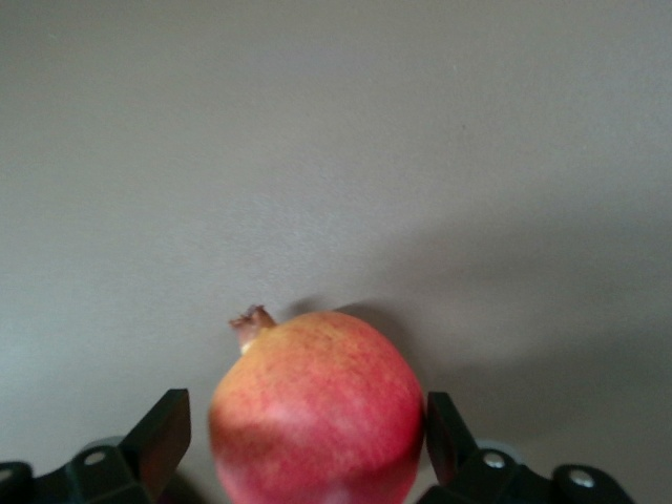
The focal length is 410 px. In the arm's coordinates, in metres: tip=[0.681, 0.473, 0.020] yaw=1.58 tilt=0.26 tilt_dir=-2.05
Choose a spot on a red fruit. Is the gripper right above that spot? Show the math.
Red fruit: pixel (314, 410)
Where the gripper would land: (311, 401)
Offset right in the picture ~ 0.013 m
Offset up in the picture ~ 0.013 m, ignoring height (the point only appears below the landing spot because of the viewpoint)
Picture right, in the arm's axes = (cos(yaw), sin(yaw)) = (cos(1.58), sin(1.58)) = (-0.009, 1.000)
Picture up, in the arm's axes = (-sin(yaw), cos(yaw)) = (-1.000, -0.009)
Move = offset right * picture right + offset up * picture up = 0.013 * (-0.009, 1.000) + 0.013 * (-1.000, -0.009) = (-0.013, 0.013) m
New position = tip + move = (0.681, 0.473) + (-0.013, 0.013) = (0.668, 0.486) m
Length of the move = sqrt((-0.013)**2 + 0.013**2) = 0.018 m
Lined up (within 0.02 m)? 0.018 < 0.02, so yes
